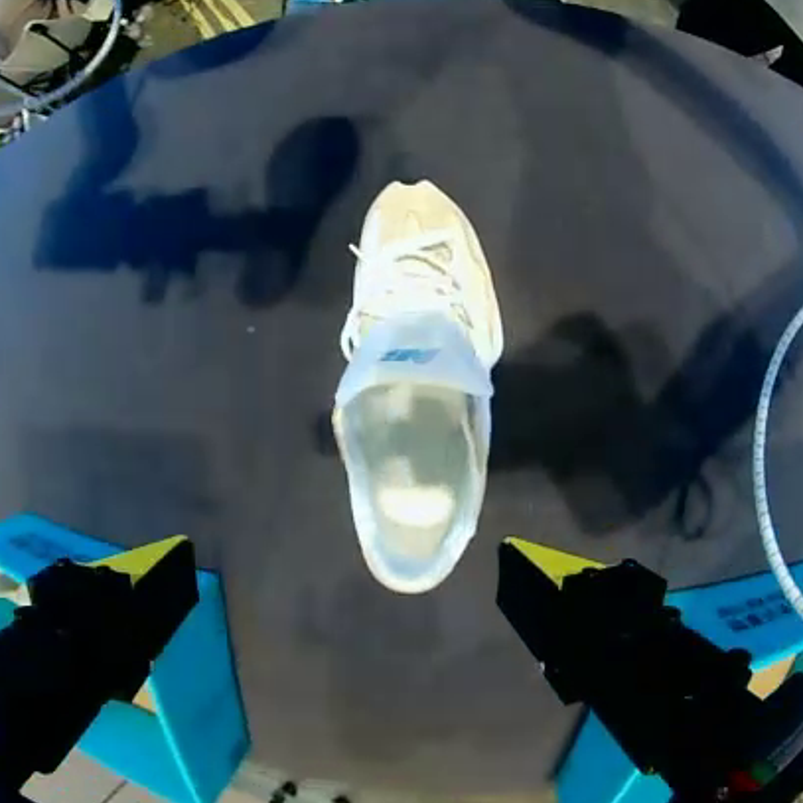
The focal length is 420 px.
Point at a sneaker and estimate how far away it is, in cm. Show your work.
Position in the image: (421, 338)
Endpoints: (342, 377), (491, 397)
Apparent size = √((491 − 342)² + (397 − 377)²) = 150 px
True size ≈ 6.7 cm
Depth = focal length × true size ÷ apparent size = 420 × 6.7 ÷ 150 = 18.8 cm
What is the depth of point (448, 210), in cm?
26.9
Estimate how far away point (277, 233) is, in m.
0.359
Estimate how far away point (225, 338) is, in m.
0.373
